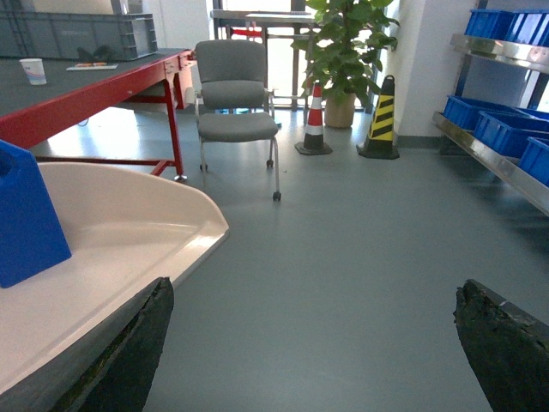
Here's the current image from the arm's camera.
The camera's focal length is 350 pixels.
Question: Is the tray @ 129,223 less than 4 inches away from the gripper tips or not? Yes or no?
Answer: No.

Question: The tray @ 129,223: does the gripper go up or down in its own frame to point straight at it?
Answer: Down.

